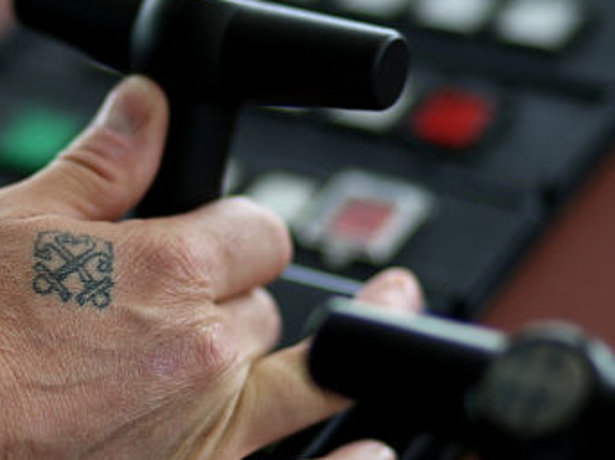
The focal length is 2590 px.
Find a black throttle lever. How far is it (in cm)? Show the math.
Position in the image: (207, 58)
Opposite edges: (13, 8), (391, 105)
Span in the image = sqrt((391 - 13)^2 + (105 - 8)^2) = 390 px
Physical span: about 11.1 cm
Distance from the camera = focal length * physical span / span in the image = 2590 * 11.1 / 390 = 73.7 cm
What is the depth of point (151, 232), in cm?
74.4
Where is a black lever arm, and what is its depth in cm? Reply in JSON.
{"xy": [576, 433], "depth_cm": 56.7}
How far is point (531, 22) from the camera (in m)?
0.928
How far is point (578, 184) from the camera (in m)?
0.876
